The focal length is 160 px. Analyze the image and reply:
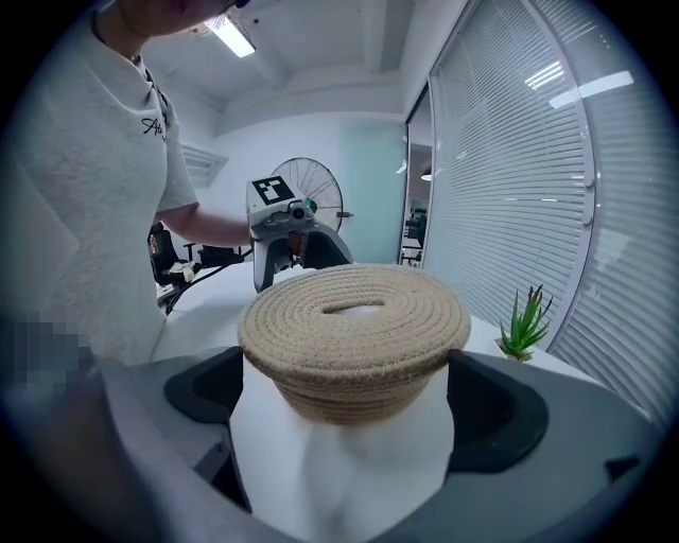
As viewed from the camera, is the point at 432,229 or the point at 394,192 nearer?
the point at 432,229

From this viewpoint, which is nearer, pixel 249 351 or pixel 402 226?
pixel 249 351

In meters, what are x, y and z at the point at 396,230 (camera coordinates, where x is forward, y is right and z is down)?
(2.079, 0.746, -0.572)

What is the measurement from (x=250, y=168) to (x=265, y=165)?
26.6cm

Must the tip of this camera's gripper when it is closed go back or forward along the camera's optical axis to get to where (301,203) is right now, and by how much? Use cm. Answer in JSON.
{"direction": "forward", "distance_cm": 12.4}

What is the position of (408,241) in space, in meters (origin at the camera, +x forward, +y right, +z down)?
(2.098, 0.934, -0.435)

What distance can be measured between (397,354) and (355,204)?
2.136 metres

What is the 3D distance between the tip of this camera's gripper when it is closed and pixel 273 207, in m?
0.203

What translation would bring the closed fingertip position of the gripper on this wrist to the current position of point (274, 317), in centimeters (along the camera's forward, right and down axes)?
(1.4, -4.7, -1.7)

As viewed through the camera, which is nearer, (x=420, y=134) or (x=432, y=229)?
(x=432, y=229)

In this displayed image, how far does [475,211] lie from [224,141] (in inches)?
133.01

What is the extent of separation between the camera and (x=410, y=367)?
0.283ft

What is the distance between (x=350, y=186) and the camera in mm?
1923

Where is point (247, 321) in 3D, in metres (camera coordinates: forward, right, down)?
(0.116, -0.075, 0.040)

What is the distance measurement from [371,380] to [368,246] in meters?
2.179

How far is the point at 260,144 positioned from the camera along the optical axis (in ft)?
6.028

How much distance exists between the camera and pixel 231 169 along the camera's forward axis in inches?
78.43

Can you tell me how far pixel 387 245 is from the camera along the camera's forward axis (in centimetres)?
216.1

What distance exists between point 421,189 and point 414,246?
2.536ft

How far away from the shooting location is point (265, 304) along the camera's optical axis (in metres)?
0.130

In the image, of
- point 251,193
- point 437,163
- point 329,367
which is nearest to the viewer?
point 329,367

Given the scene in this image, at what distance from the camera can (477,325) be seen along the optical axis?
0.849 feet

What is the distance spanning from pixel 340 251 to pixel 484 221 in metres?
0.782

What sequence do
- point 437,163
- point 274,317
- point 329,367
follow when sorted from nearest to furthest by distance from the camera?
point 329,367 → point 274,317 → point 437,163

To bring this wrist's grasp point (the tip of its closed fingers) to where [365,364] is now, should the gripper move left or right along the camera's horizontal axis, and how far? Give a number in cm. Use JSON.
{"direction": "right", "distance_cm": 2.1}

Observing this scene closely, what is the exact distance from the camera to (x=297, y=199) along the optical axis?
0.232 m

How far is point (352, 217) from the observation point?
207.0 centimetres
